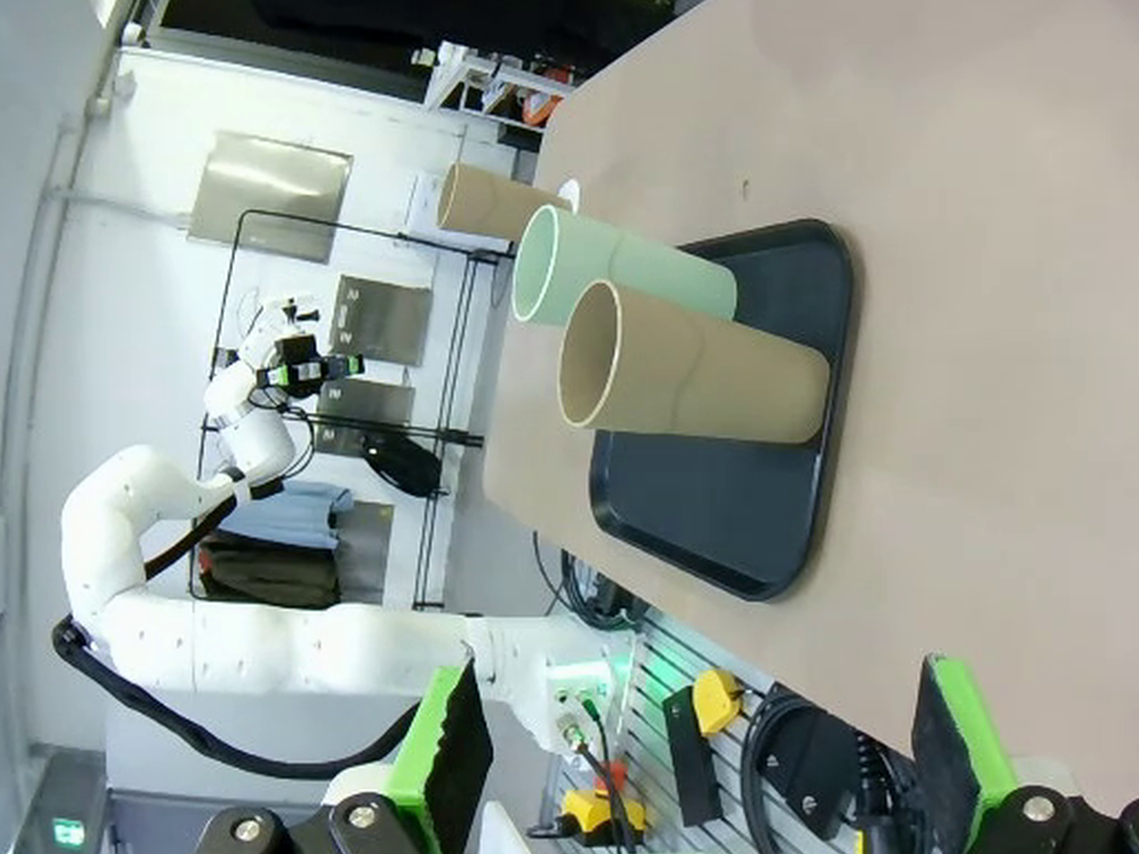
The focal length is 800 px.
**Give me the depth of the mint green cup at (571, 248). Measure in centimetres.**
about 52.9 cm

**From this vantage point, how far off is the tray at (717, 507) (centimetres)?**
about 60.5 cm

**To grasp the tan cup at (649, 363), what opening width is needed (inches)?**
about 2.8 in

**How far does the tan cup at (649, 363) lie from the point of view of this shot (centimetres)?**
about 42.7 cm

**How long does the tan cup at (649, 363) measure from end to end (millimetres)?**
about 166 mm

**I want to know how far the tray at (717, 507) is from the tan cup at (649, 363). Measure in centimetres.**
about 20.3 cm

